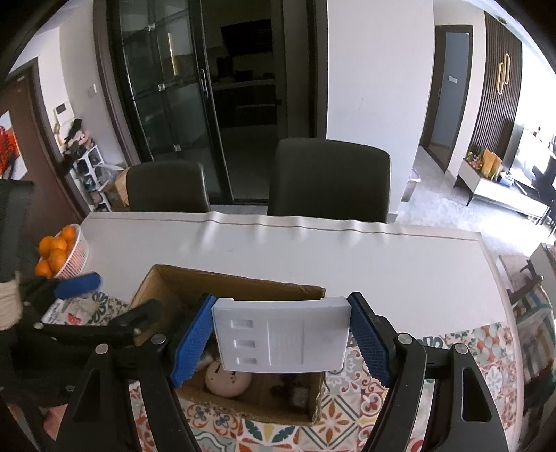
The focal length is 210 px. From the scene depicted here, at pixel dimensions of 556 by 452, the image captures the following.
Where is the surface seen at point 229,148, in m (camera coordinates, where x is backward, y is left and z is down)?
(-2.519, 0.660, -1.163)

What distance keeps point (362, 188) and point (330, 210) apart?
122mm

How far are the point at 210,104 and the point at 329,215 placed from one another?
3.623ft

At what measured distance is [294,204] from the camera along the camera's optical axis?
687mm

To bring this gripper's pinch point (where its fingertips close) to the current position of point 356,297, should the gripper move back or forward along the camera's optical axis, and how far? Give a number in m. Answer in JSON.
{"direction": "back", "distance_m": 0.025}

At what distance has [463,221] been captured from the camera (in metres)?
1.527

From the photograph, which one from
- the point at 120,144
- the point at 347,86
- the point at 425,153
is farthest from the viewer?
the point at 425,153

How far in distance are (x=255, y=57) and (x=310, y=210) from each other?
2.809 metres

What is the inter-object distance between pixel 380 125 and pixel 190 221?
1.142 m

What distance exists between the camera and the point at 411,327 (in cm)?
32.2

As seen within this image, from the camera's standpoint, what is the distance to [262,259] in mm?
452

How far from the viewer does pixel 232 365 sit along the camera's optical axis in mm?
110

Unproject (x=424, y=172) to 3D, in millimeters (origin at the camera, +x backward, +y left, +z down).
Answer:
(-2107, -1757, -819)

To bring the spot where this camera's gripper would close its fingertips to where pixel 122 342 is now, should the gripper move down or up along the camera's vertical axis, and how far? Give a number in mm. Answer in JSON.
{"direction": "down", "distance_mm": 21}

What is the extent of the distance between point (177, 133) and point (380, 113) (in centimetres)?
140.1

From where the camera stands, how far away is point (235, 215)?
54.8 centimetres

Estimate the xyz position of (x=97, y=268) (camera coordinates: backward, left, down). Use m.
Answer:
(-0.446, 0.531, 0.084)

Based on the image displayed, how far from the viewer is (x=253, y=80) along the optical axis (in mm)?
2387

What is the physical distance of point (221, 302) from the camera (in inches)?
4.37

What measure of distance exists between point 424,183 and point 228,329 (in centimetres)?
253.6

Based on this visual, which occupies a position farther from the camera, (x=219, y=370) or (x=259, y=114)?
(x=259, y=114)

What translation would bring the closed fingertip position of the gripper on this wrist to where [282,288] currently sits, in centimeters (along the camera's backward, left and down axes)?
(-10.8, -0.1, 1.8)

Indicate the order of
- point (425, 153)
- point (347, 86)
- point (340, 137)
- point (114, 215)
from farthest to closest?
point (425, 153), point (340, 137), point (347, 86), point (114, 215)

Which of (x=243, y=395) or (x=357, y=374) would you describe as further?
(x=357, y=374)

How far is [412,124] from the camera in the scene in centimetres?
97.3

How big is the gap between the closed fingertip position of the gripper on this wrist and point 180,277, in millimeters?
193
